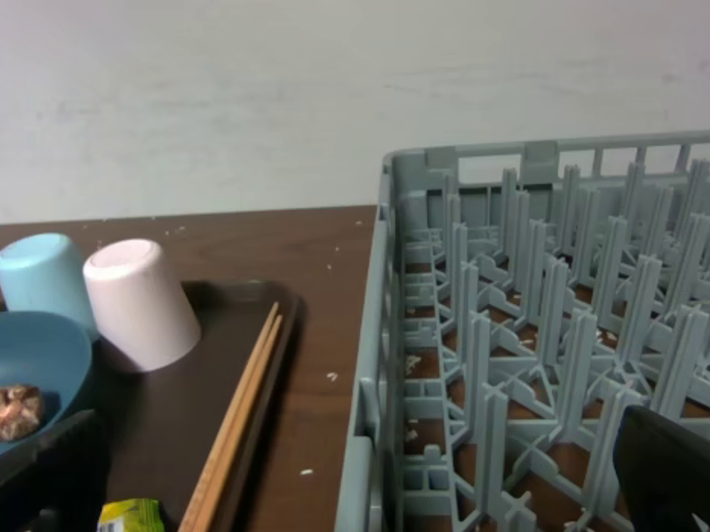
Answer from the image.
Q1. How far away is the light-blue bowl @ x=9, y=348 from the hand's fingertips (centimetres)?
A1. 38.5cm

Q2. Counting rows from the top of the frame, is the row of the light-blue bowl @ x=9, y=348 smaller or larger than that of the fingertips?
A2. smaller

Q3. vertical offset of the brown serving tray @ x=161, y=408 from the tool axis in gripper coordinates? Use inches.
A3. 6.2in down

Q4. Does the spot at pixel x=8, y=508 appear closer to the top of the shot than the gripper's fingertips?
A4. no

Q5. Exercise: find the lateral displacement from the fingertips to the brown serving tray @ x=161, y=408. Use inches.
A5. 5.6in left

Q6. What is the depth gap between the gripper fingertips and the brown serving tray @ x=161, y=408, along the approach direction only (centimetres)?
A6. 19.9cm

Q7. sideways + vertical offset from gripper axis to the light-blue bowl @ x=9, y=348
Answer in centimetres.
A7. 27.0cm left, 13.5cm down

